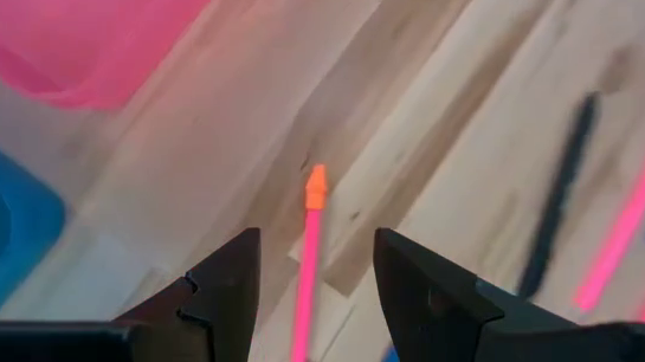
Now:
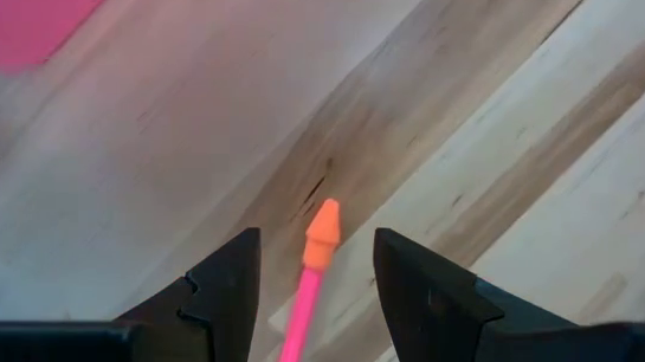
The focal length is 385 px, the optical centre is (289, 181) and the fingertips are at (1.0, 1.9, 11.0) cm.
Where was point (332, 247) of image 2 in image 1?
[325, 195]
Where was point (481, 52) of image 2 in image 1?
[395, 65]
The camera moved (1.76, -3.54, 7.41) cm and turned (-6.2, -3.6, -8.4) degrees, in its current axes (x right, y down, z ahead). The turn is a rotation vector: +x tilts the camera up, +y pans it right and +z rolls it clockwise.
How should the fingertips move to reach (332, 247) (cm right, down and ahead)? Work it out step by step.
Match in image 1: (325, 195)
Lens distortion: small
With the camera's turn undone = (325, 195) rotated by (6.2, 3.6, 8.4) degrees = (350, 160)
Shift in y = 160 - 247 = -87 px
Pixels from centre = 160 - 181 = -21 px
Depth = (focal length * move down - pixels from centre * move ahead) / shift = (385 * (-3.54) - (-21) * 7.41) / (-87) = (-1362.9 - (-155.61)) / (-87) = -1207.29 / (-87) = 13.9 cm
Right of the camera = (x - centre x) * depth / focal length = (332 - 289) * 13.9 / 385 = 1.6 cm
Down from the camera = (y - centre y) * depth / focal length = (247 - 181) * 13.9 / 385 = 2.4 cm
From the fingertips = (right, down, depth) - fingertips = (1.6, 2.4, 13.9) - (1.0, 1.9, 11.0) = (0.6, 0.5, 2.9) cm
Is that point where the fingertips would close? no
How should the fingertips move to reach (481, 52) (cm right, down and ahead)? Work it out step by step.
Match in image 1: (395, 65)
Lens distortion: small
With the camera's turn undone = (395, 65) rotated by (6.2, 3.6, 8.4) degrees = (446, 35)
Shift in x = 446 - 481 = -35 px
Pixels from centre = 446 - 289 = 157 px
Depth = (focal length * move right - pixels from centre * move ahead) / shift = (385 * 1.76 - 157 * 7.41) / (-35) = (677.6 - 1163.37) / (-35) = -485.77 / (-35) = 13.9 cm
Right of the camera = (x - centre x) * depth / focal length = (481 - 289) * 13.9 / 385 = 6.9 cm
Down from the camera = (y - centre y) * depth / focal length = (52 - 181) * 13.9 / 385 = -4.7 cm
From the fingertips = (right, down, depth) - fingertips = (6.9, -4.7, 13.9) - (1.0, 1.9, 11.0) = (5.9, -6.6, 2.9) cm
Is that point where the fingertips would close? no
